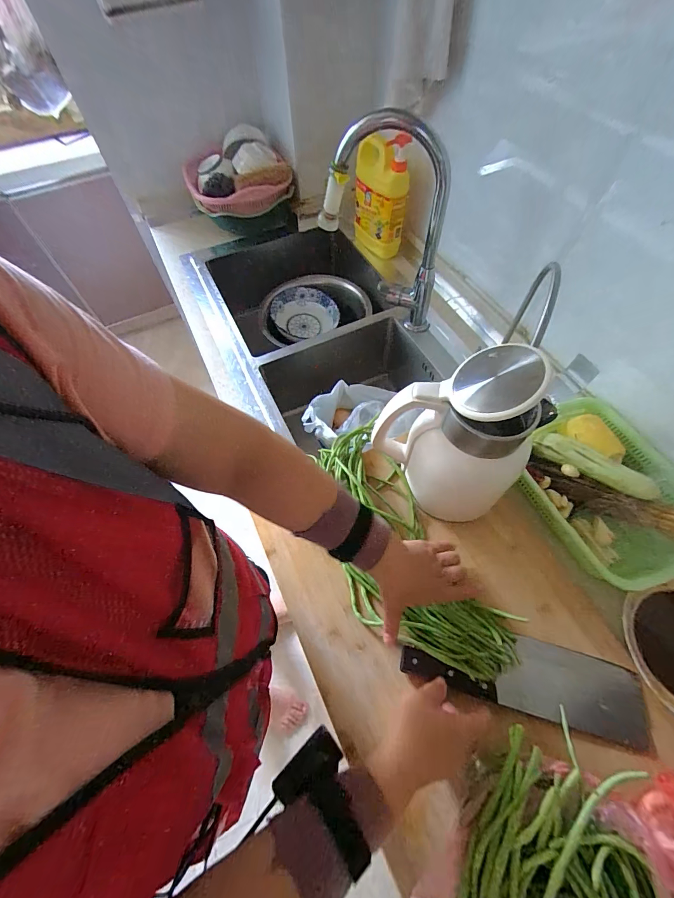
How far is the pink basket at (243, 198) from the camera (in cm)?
92.8
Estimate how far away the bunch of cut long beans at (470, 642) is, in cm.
46.9
